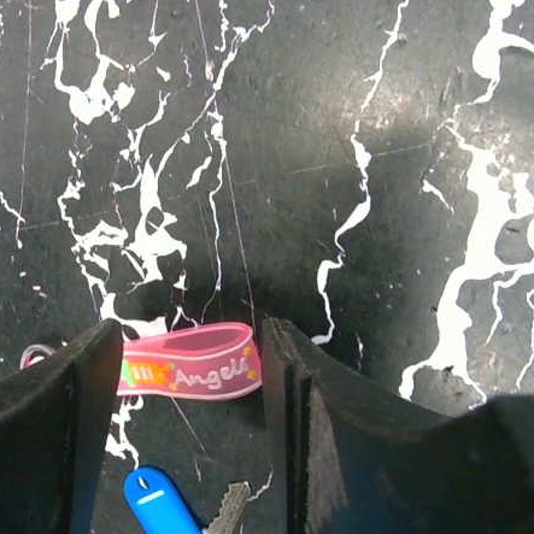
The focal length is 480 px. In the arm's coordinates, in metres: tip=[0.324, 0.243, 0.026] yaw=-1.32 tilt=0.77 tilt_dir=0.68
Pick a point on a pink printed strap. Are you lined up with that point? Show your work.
Pink printed strap: at (209, 362)
Where the gripper would land, going straight down: (202, 318)
Offset right in the picture ≈ 0.009 m
Offset up in the picture ≈ -0.009 m
Picture right, in the arm's axes = (cos(yaw), sin(yaw)) = (cos(-1.32), sin(-1.32)) = (0.248, -0.969)
Picture up, in the arm's axes = (-sin(yaw), cos(yaw)) = (0.969, 0.248)
Move = offset right × picture right + offset up × picture up = 0.009 × (0.248, -0.969) + (-0.009) × (0.969, 0.248) = (-0.006, -0.011) m
New position = tip + move = (0.324, 0.243) + (-0.006, -0.011) = (0.318, 0.232) m
Length of the move = √((-0.006)² + (-0.011)²) = 0.013 m
Lined up (within 0.02 m)? 0.013 < 0.02, so yes
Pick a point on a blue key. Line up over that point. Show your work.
Blue key: at (152, 497)
Where the gripper would land, going straight down: (202, 318)
Offset right in the picture ≈ -0.021 m
Offset up in the picture ≈ -0.074 m
Picture right, in the arm's axes = (cos(yaw), sin(yaw)) = (cos(-1.32), sin(-1.32)) = (0.248, -0.969)
Picture up, in the arm's axes = (-sin(yaw), cos(yaw)) = (0.969, 0.248)
Move = offset right × picture right + offset up × picture up = -0.021 × (0.248, -0.969) + (-0.074) × (0.969, 0.248) = (-0.077, 0.002) m
New position = tip + move = (0.324, 0.243) + (-0.077, 0.002) = (0.247, 0.245) m
Length of the move = √((-0.077)² + 0.002²) = 0.077 m
Lined up before the move (within 0.02 m)? 0.077 ≥ 0.02, so no
